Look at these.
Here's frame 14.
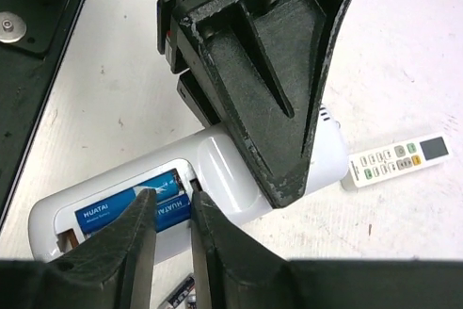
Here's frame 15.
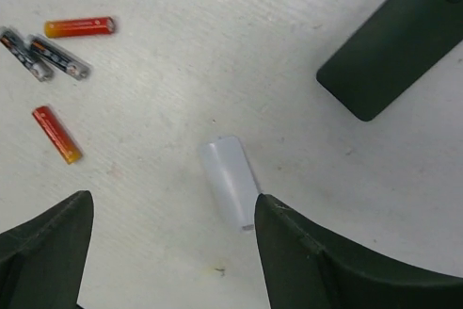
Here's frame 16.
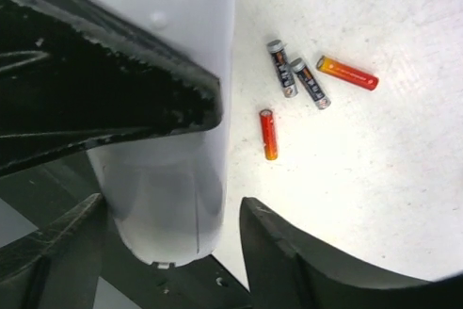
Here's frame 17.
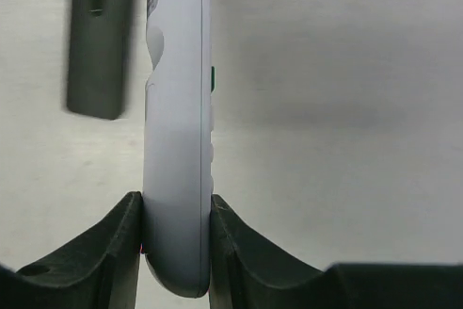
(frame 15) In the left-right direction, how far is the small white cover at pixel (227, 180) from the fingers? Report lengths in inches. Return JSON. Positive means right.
{"right_in": 1.3}

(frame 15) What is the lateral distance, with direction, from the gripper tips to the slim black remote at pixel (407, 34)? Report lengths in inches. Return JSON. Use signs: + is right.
{"right_in": 4.4}

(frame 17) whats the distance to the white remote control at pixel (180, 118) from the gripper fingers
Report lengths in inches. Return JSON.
{"estimate_in": 1.7}

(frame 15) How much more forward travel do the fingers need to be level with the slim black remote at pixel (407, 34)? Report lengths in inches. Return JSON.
{"estimate_in": 2.9}

